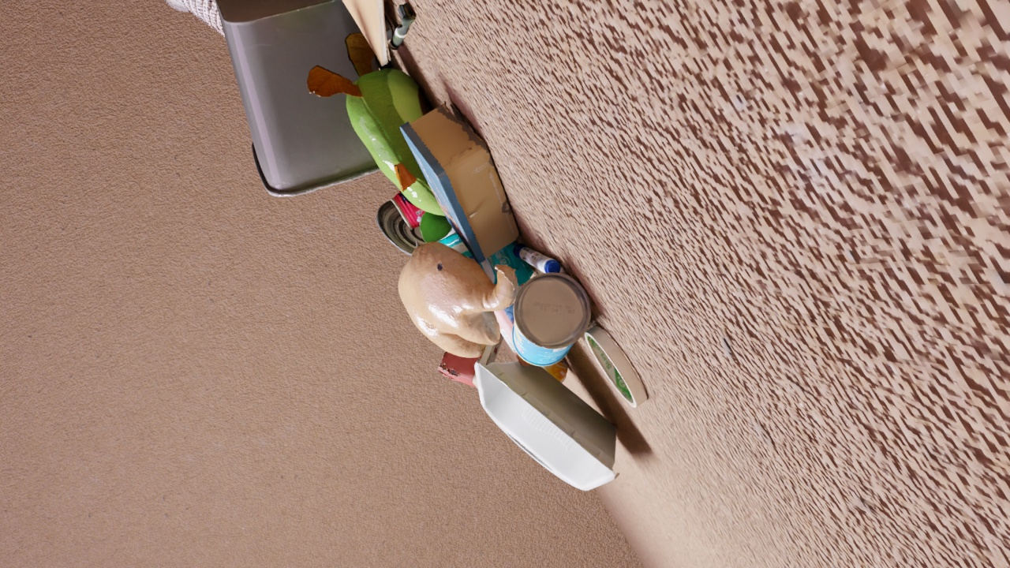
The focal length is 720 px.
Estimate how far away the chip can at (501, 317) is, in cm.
98.4
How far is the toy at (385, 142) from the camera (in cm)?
83.8
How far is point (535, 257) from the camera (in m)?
0.735
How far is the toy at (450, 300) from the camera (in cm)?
80.4
